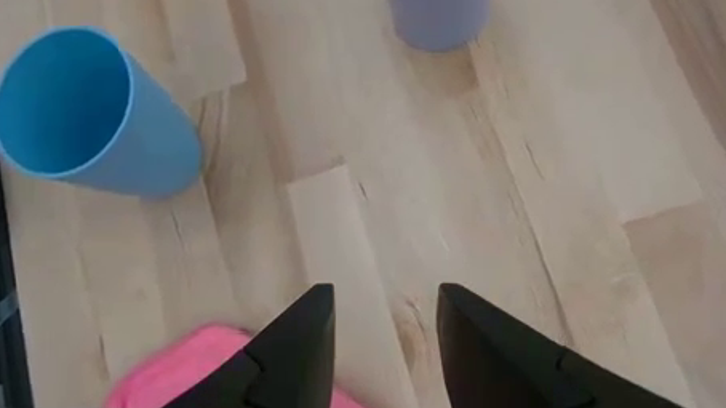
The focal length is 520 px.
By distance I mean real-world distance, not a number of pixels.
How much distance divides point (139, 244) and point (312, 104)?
0.145m

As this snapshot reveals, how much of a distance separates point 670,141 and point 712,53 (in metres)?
0.058

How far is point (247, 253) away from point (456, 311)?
0.247m

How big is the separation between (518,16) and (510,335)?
0.956 feet

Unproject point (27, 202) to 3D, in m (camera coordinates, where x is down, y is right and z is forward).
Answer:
(-0.001, -0.235, 0.354)

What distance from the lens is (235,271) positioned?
0.321m

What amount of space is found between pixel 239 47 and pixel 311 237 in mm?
142

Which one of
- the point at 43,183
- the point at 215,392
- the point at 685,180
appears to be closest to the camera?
the point at 215,392

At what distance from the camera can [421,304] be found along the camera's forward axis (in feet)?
0.988

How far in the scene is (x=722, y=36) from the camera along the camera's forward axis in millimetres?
308

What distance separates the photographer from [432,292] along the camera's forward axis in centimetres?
30.2

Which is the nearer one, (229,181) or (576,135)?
(576,135)

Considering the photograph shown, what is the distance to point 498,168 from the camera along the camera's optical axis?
1.019ft

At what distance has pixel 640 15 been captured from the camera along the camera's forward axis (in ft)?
1.040

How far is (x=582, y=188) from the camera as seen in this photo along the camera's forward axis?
0.989 ft

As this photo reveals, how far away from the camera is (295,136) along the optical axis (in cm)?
33.3

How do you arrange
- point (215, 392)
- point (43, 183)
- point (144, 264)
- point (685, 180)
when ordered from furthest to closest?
point (43, 183), point (144, 264), point (685, 180), point (215, 392)

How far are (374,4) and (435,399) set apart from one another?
0.814ft

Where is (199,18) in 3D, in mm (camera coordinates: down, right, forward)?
(-130, -115, 362)

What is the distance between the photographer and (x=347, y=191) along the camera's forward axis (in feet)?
1.054

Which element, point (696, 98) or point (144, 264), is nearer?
point (696, 98)

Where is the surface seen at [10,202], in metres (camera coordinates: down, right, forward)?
(-0.001, -0.249, 0.356)

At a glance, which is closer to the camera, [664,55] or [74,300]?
[664,55]
